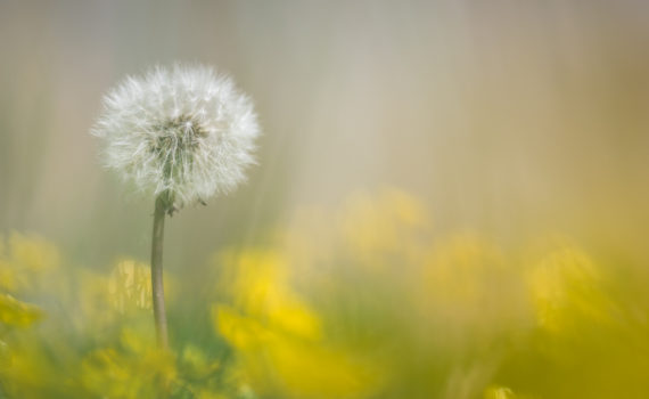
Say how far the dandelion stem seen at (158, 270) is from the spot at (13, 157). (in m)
0.096 m
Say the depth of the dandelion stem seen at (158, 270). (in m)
0.193 m
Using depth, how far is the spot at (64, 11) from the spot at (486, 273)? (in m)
0.180 m
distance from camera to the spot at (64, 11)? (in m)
0.269 m
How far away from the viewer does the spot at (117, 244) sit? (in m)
0.243 m
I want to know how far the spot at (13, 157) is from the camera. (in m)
0.254 m
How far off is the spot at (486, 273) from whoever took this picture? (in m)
0.226 m
